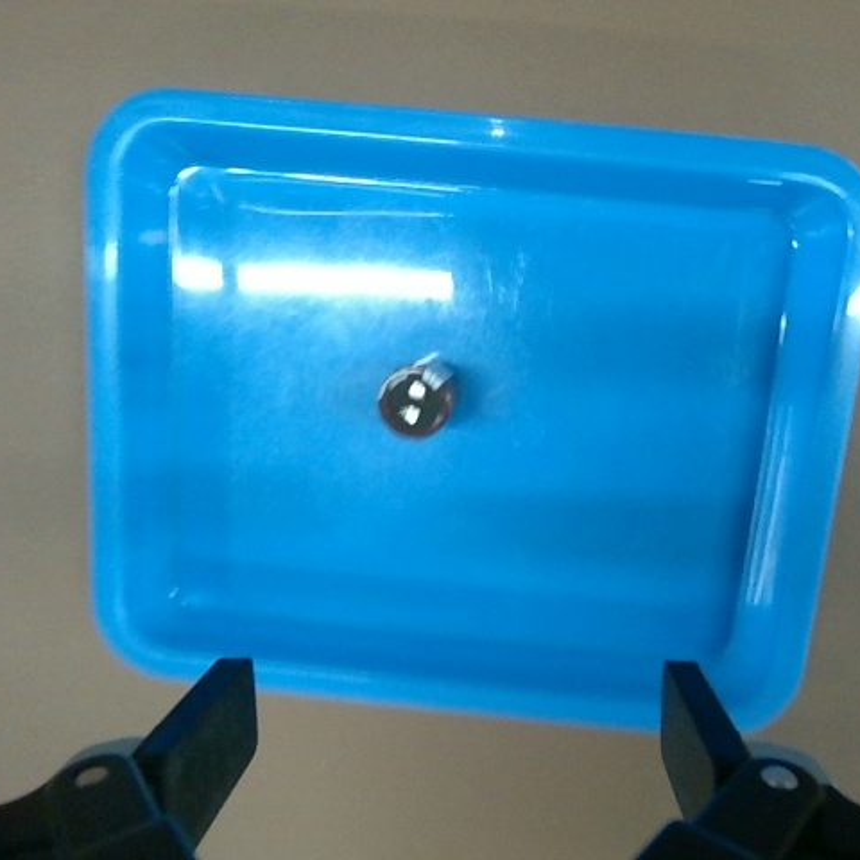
By how much, and which way, is the blue tray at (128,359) off to the side of the gripper? Give it in m. Answer in JSON. Positive means right. -> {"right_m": -0.157}
The blue tray: still ahead of the fingertips after they advance 0.1 meters in the direction they face? Answer in JSON. -> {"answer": true}
